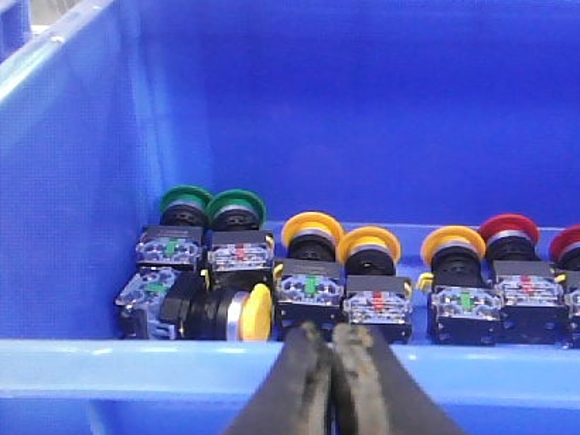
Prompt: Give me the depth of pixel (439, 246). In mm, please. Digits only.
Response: 402

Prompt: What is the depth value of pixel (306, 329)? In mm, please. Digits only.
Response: 113

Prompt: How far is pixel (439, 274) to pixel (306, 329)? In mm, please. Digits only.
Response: 276

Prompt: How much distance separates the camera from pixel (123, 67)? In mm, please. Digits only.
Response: 390

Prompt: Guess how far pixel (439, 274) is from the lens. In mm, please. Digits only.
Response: 377

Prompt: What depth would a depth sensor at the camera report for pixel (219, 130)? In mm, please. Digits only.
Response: 435

